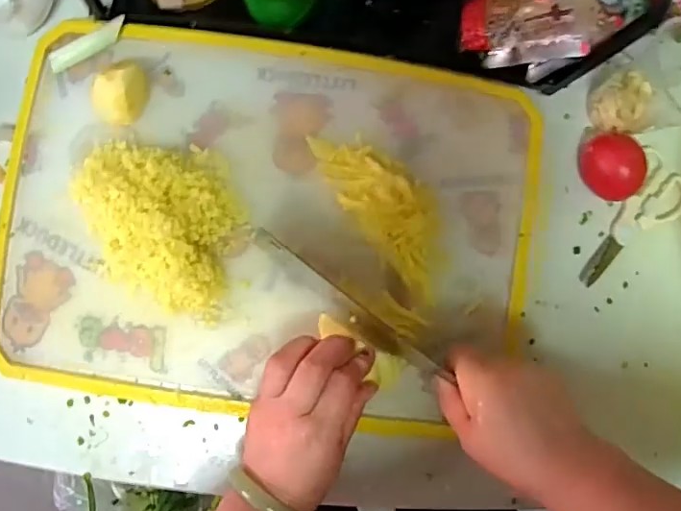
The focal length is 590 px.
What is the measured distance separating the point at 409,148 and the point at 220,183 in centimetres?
15.2

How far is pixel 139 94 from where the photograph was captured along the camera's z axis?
42.6 cm

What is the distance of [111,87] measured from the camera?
0.403m

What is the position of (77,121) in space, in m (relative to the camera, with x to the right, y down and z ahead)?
(-0.210, -0.109, 0.431)

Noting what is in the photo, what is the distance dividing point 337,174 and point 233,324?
14.0 cm

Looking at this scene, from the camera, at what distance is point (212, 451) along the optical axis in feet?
1.492

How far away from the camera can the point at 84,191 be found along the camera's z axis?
0.414 metres

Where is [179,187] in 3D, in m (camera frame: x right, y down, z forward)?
(-0.120, -0.052, 0.427)

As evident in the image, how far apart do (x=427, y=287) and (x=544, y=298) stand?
111 mm

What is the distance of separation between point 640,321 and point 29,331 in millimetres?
536

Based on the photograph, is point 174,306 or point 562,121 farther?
point 562,121

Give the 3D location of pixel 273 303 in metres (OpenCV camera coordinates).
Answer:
(-0.052, 0.036, 0.451)

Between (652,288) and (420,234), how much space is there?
24.7 centimetres

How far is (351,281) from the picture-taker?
45.6 cm

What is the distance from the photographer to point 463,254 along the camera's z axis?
471 mm

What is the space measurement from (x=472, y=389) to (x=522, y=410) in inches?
1.39

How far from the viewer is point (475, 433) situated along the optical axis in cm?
35.5

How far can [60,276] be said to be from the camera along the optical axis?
432 millimetres

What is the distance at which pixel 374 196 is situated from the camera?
433 mm

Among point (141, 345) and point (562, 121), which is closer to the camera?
point (141, 345)
